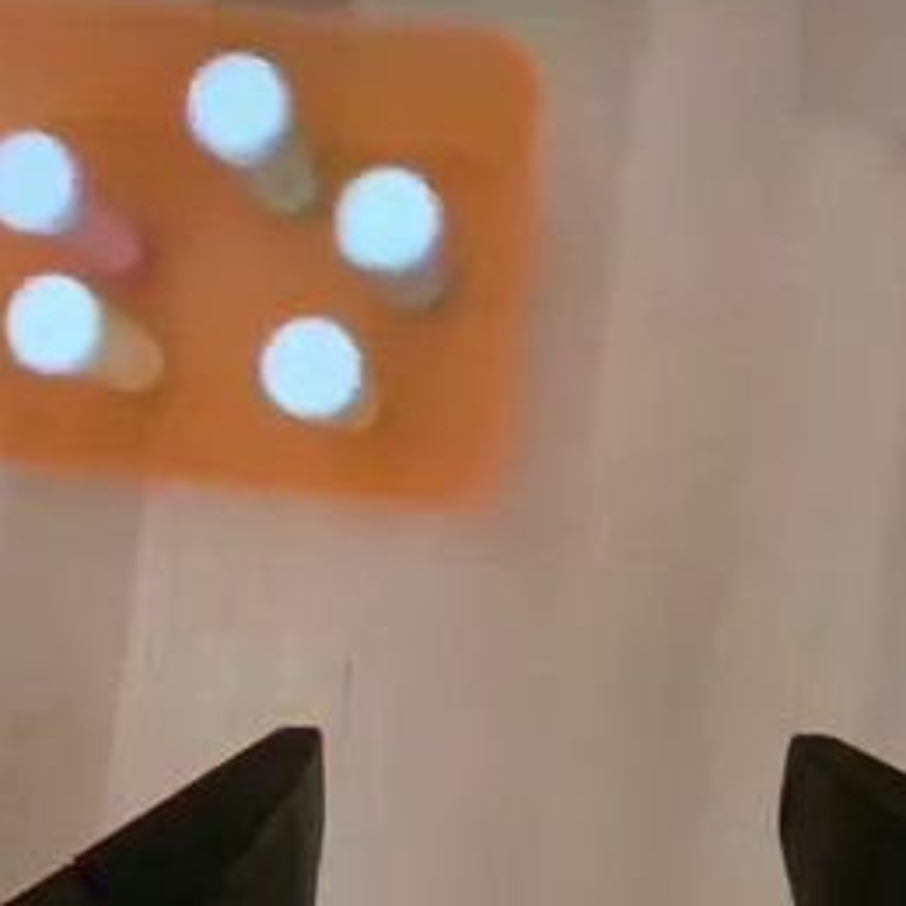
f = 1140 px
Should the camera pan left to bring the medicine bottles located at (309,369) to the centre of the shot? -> yes
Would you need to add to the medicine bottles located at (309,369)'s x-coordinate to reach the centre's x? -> yes
